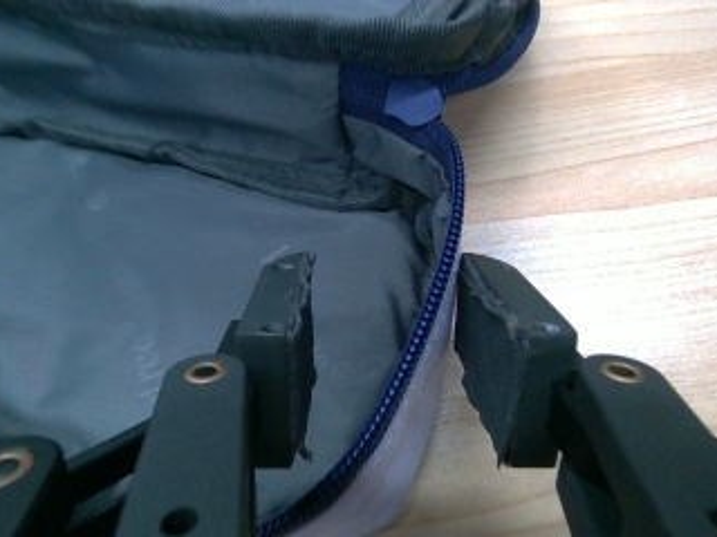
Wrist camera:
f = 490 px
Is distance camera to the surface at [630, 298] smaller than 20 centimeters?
Yes.
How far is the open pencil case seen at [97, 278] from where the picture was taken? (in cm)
12.9
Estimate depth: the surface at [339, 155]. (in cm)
12.4
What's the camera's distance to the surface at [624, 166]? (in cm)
14.0
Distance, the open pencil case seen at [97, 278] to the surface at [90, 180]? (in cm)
4.2
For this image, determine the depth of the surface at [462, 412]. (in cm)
12.2
